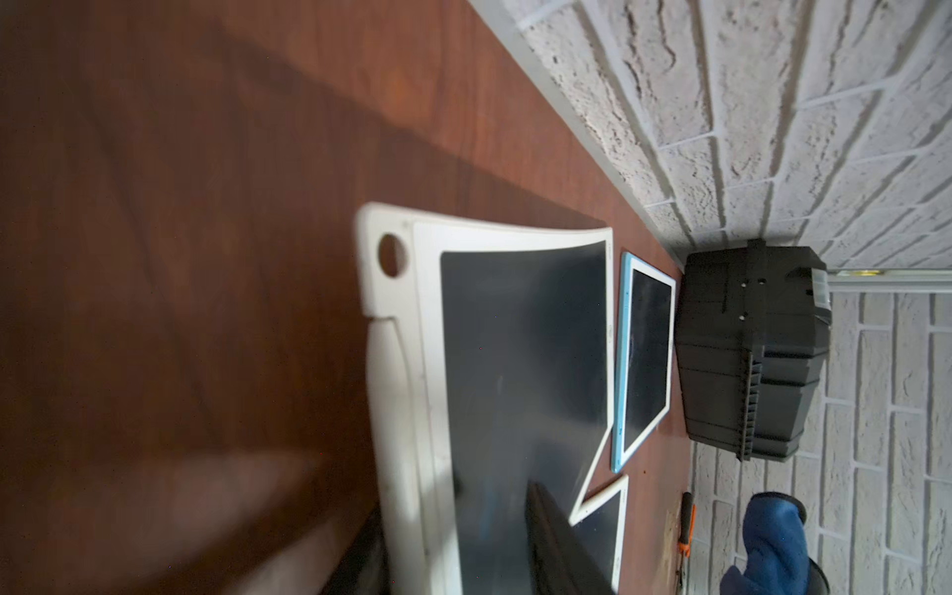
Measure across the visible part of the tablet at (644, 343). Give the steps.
Actual span: about 18.5 cm
Edge pixels: (639, 445), (648, 265)
Span in the image = sqrt((648 - 639)^2 + (445 - 265)^2) = 180 px
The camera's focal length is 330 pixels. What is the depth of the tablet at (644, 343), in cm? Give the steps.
Depth = focal length * actual span / span in the image = 330 * 18.5 / 180 = 33.9 cm
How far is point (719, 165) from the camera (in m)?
0.317
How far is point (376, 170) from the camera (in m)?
0.101
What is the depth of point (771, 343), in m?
0.457
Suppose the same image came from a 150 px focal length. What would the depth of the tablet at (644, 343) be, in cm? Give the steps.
Depth = focal length * actual span / span in the image = 150 * 18.5 / 180 = 15.4 cm
